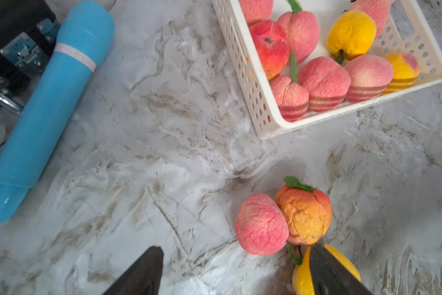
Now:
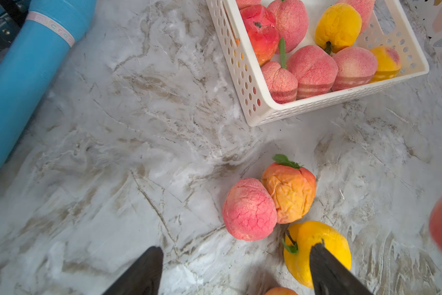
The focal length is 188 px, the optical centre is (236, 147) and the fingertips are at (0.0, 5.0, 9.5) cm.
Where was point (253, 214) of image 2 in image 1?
[265, 231]
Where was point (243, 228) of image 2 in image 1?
[256, 245]
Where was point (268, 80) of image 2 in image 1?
[279, 96]
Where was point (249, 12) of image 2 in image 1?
[258, 29]
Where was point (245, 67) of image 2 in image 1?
[255, 83]
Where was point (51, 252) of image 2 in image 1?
[77, 263]
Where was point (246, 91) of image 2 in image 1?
[257, 106]
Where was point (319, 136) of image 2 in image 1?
[331, 146]
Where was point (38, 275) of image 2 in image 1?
[66, 284]
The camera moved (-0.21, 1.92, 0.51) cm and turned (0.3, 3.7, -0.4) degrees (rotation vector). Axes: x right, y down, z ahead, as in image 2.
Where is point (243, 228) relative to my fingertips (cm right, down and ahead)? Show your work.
In image 1: (256, 245)
Lens distortion: small, but non-square pixels can throw off triangulation
Estimated depth ≈ 18.8 cm
Right of the camera ≈ 0.7 cm
Down from the camera ≈ 7.5 cm
Offset = (right, down, depth) - fingertips = (0.7, 7.5, 18.8) - (0.0, 5.0, 9.5) = (0.7, 2.5, 9.3) cm
If I closed now, would that point be between the fingertips? no
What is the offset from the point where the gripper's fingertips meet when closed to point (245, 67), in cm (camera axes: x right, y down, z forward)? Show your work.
In image 1: (255, 83)
Lens distortion: small
Without the rotation = (255, 83) rotated by (-0.3, -3.7, 0.4) degrees = (243, 84)
Parallax in y = 84 - 67 = 17 px
Pixels from centre = 84 - 147 = -63 px
Depth = (focal length * move down - pixels from centre * move ahead) / parallax = (188 * 1.92 - (-63) * 0.51) / 17 = (360.96 - (-32.13)) / 17 = 393.09 / 17 = 23.1 cm
Right of the camera ≈ 1.1 cm
Down from the camera ≈ -9.3 cm
Offset = (right, down, depth) - fingertips = (1.1, -9.3, 23.1) - (0.0, 5.0, 9.5) = (1.1, -14.3, 13.6) cm
If I closed now, would that point be between the fingertips? no
